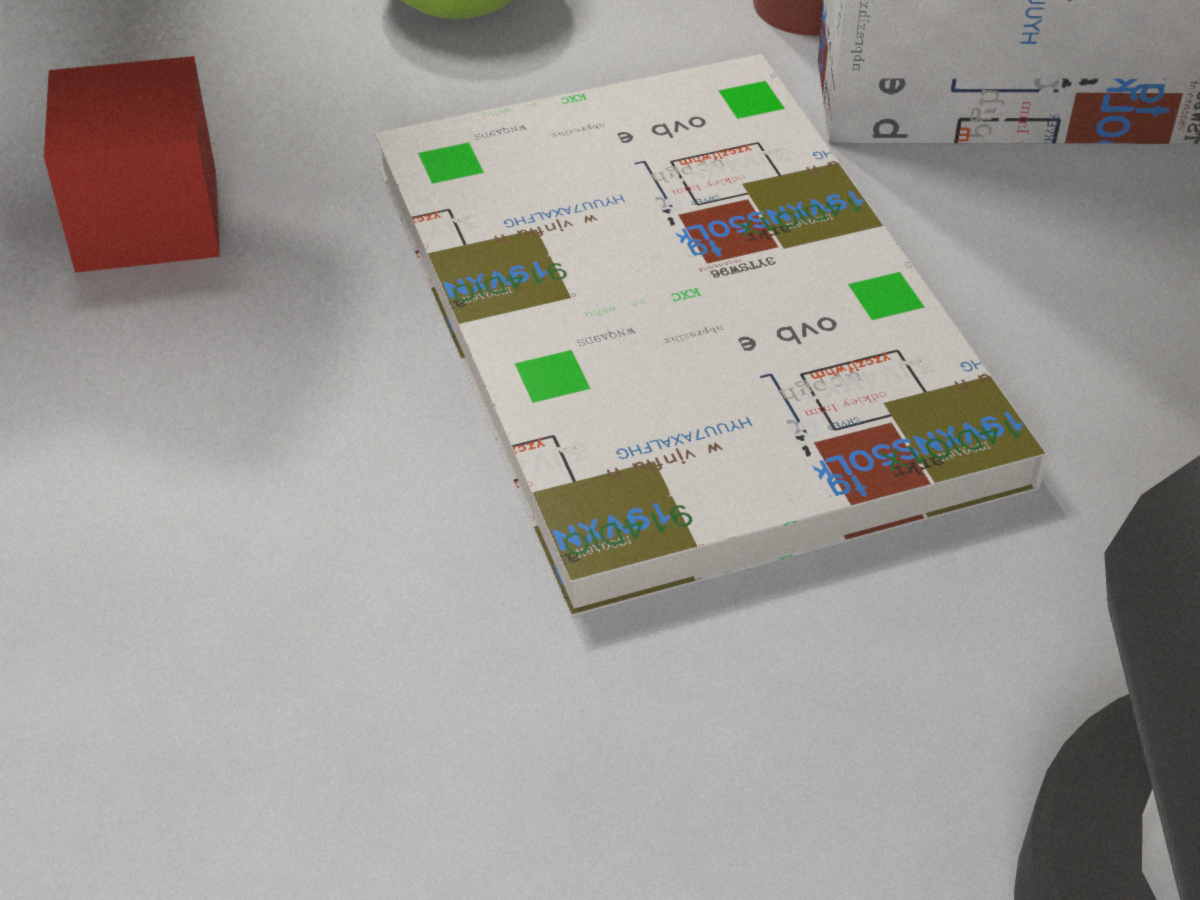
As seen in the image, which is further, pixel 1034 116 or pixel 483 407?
pixel 1034 116

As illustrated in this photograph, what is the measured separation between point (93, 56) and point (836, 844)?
468 millimetres

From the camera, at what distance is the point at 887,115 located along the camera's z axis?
718mm

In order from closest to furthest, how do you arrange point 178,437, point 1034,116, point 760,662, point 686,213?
point 760,662
point 178,437
point 686,213
point 1034,116

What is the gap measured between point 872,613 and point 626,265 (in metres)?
0.162

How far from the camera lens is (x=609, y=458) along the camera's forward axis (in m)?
0.586

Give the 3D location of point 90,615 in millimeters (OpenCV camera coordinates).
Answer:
(-156, 51, 564)

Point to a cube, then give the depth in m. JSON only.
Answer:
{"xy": [131, 163], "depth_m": 0.645}

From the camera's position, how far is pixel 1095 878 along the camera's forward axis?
1.515ft

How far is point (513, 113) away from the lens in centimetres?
71.3

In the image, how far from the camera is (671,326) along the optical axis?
0.629 m

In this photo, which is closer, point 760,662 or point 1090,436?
point 760,662

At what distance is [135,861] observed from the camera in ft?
1.656

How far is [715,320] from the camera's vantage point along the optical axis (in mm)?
631

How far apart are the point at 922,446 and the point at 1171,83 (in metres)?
0.216

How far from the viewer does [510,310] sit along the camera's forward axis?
63.5cm

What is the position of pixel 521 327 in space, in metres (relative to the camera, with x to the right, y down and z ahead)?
(-0.027, -0.042, 0.629)

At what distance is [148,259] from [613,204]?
0.172 metres
